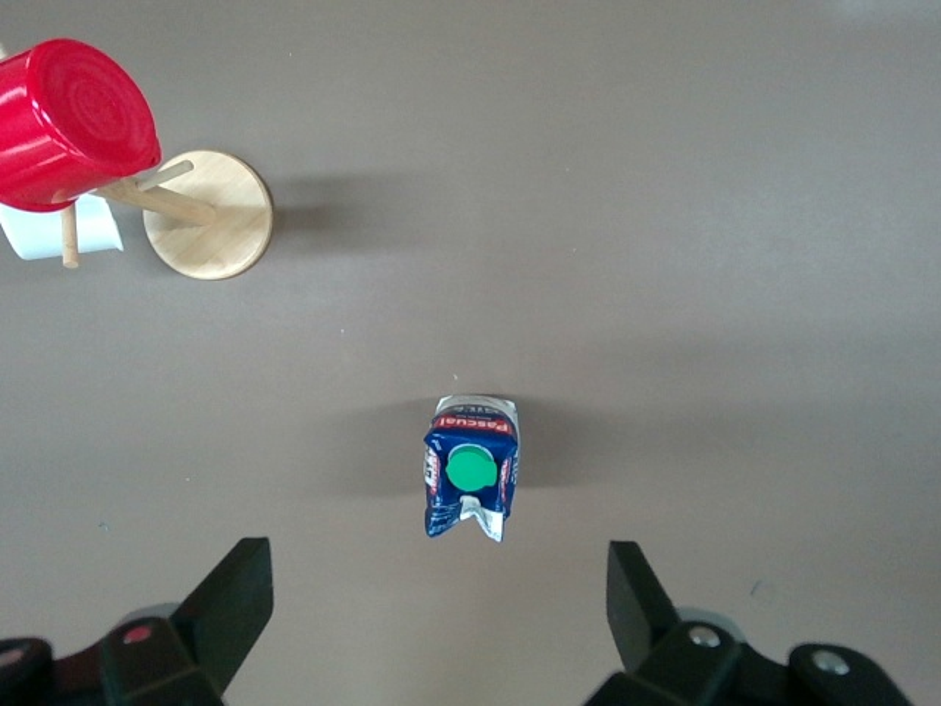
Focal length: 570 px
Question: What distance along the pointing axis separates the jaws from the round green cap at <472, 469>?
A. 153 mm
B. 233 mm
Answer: B

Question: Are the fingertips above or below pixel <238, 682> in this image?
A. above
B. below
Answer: A

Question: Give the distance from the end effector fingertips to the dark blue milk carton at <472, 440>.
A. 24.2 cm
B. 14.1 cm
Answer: A

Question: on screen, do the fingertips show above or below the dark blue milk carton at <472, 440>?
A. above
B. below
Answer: B

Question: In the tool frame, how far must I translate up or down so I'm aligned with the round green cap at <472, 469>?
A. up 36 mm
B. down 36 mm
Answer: B

